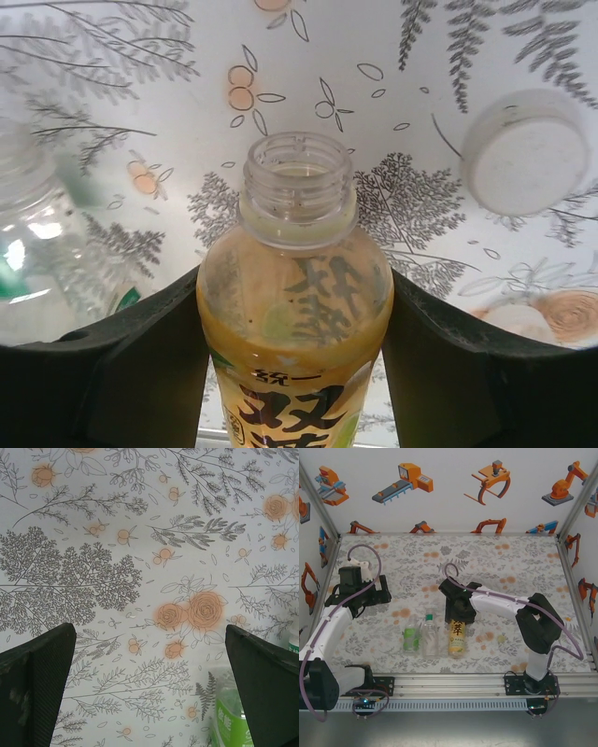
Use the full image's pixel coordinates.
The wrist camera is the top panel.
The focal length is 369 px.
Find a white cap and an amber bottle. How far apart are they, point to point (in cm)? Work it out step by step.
White cap: at (526, 154), depth ≈ 13.6 cm
Amber bottle: at (297, 364), depth ≈ 9.5 cm
Difference in the image plane ≈ 10.5 cm
Depth difference = 13.6 − 9.5 = 4.1 cm
Total distance = √(difference in the image plane² + depth difference²) = √(10.5² + 4.1²) = 11.3 cm
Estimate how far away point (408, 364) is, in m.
0.100
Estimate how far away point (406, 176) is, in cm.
14.8
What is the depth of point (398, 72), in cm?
12.7
